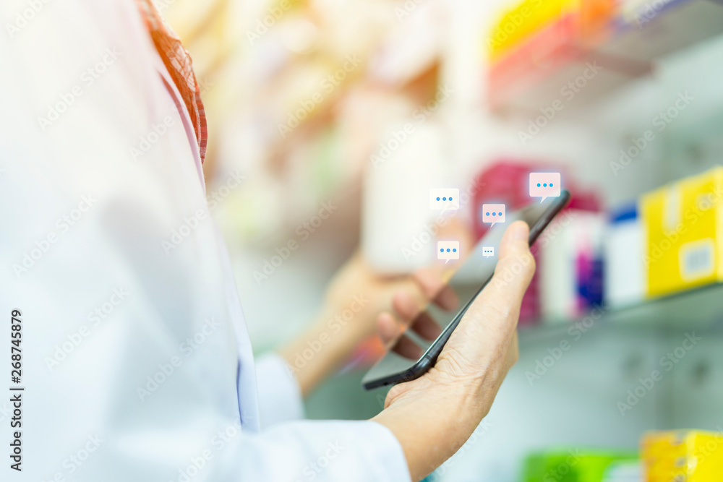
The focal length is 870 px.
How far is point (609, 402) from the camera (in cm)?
79.5
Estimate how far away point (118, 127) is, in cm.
39.2
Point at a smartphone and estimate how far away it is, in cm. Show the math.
Location: (465, 290)
Edges: (371, 389), (562, 191)
Span in pixels = sqrt((562 - 371)**2 + (389 - 191)**2) = 275 px
Real span ~ 16.3 cm
Distance from the camera = focal length * real span / span in pixels = 870 * 16.3 / 275 = 51.6 cm
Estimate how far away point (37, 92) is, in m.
0.38
